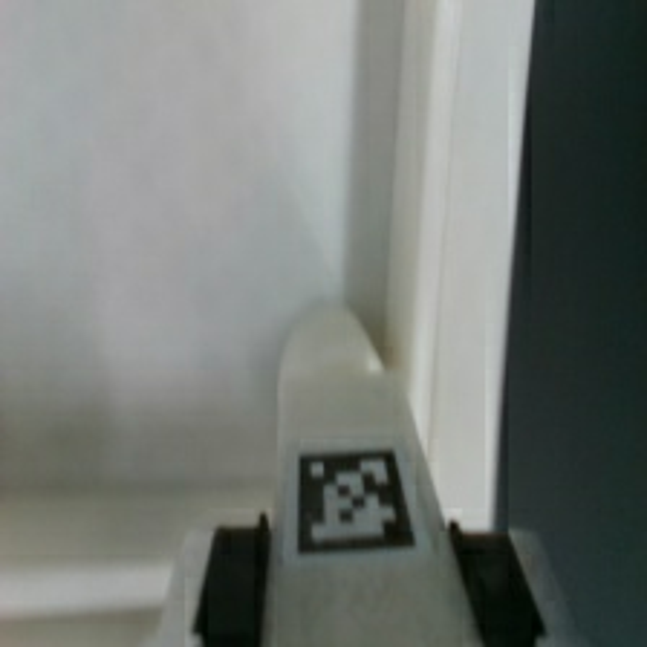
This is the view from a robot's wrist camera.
The distance from the surface at x=547, y=512 to the surface at x=460, y=356 is 8 cm.
Straight-line distance, the surface at x=186, y=249 to the surface at x=264, y=137: 3 cm.
Between the surface at x=255, y=316 and the surface at x=547, y=512, the greater distance from the camera belongs to the surface at x=547, y=512.
The range from the camera to the surface at x=186, y=249 is 14 cm.
The distance of the surface at x=105, y=359 from the surface at x=255, y=316 is about 4 cm.
The distance between the lens and the surface at x=105, y=359 is 14 cm.
From where the picture was taken, the surface at x=264, y=137 is about 14 cm away.
